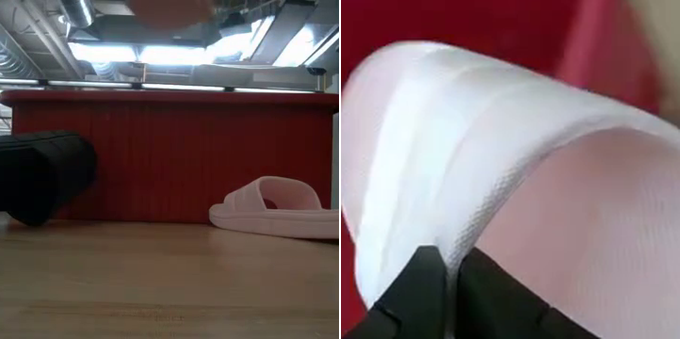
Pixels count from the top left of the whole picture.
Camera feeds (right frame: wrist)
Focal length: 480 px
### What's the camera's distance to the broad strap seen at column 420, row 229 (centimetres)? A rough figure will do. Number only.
10

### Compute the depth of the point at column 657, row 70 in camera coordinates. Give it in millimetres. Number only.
478

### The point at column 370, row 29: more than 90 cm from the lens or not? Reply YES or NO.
NO

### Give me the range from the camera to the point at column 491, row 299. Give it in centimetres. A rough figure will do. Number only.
8

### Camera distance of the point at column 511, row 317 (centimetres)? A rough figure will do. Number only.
7

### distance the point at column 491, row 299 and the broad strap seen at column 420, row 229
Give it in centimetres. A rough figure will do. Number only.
3

